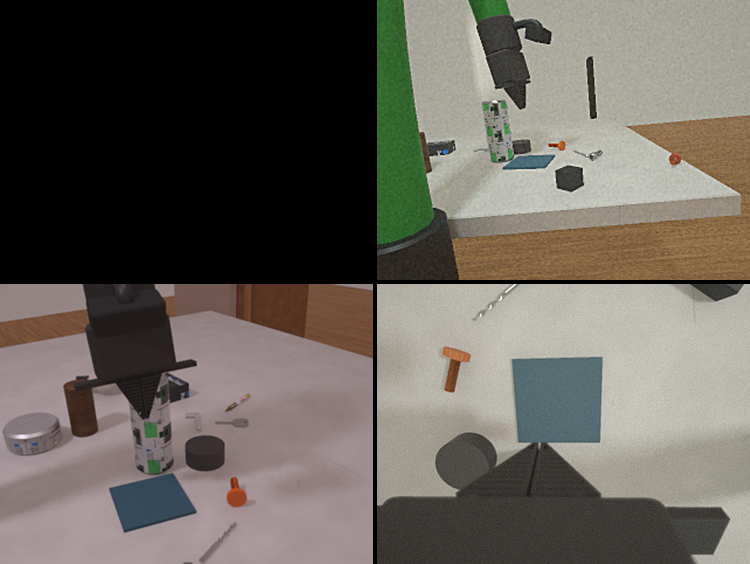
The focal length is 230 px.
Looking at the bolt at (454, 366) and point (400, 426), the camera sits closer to the bolt at (454, 366).
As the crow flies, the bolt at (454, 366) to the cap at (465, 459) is 9 centimeters.
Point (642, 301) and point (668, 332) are 4 centimeters apart.
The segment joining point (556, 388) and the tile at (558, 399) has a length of 1 centimeter.
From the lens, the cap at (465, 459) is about 23 centimeters away.
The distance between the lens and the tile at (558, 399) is 23 centimeters.
